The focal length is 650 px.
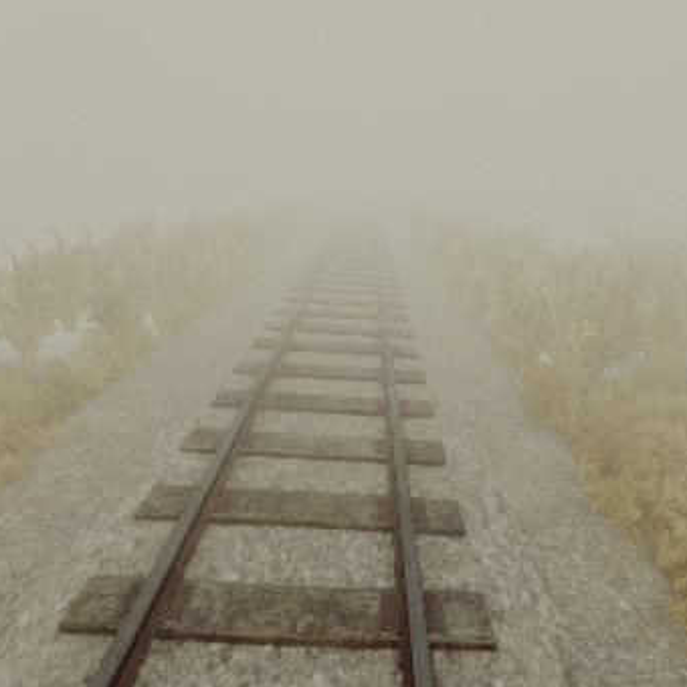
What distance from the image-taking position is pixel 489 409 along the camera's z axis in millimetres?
8061

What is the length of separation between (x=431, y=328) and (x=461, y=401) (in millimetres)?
3973

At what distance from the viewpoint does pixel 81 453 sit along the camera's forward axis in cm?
635

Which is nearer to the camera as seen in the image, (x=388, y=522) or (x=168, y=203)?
(x=388, y=522)

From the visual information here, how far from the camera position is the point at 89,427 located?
23.0ft

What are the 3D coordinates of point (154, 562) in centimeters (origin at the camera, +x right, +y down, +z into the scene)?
(-126, 148, 441)

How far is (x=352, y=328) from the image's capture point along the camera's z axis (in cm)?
1103

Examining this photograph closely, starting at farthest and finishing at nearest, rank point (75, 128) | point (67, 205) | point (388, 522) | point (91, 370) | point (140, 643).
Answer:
point (75, 128) → point (67, 205) → point (91, 370) → point (388, 522) → point (140, 643)

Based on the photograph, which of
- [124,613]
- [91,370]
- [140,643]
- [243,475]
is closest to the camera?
[140,643]

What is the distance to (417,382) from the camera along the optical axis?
8.40 metres

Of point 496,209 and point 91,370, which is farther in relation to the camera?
point 496,209

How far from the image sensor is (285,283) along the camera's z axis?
15.3 meters

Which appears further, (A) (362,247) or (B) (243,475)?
(A) (362,247)

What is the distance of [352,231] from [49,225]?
59.0 feet

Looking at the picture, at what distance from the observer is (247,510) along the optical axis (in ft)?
16.5

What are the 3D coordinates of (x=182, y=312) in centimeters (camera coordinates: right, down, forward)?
(-284, -55, 1177)

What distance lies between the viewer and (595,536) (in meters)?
5.21

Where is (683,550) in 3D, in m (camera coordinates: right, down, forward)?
(2.81, 1.71, 5.15)
